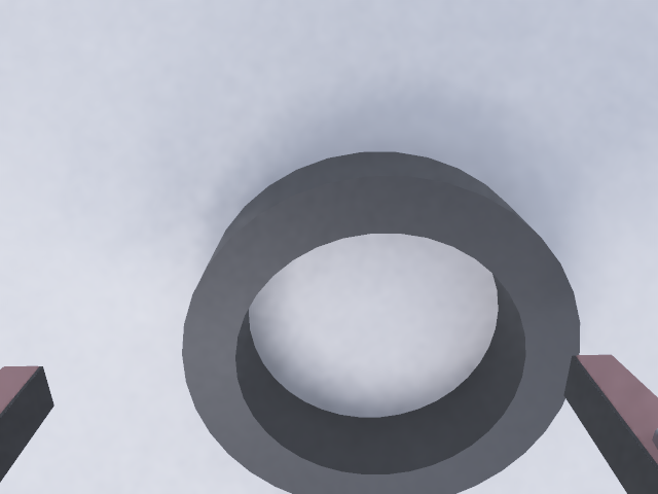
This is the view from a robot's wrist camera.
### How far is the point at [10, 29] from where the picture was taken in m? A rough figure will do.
Roughly 0.13 metres

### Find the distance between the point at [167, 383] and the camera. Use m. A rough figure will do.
Roughly 0.17 metres

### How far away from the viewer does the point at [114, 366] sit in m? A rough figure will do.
Roughly 0.16 metres

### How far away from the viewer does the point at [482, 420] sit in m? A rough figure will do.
Roughly 0.15 metres

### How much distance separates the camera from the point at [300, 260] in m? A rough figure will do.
Roughly 0.15 metres

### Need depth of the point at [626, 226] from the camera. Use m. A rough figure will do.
Roughly 0.15 metres

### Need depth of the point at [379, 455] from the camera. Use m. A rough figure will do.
Roughly 0.16 metres

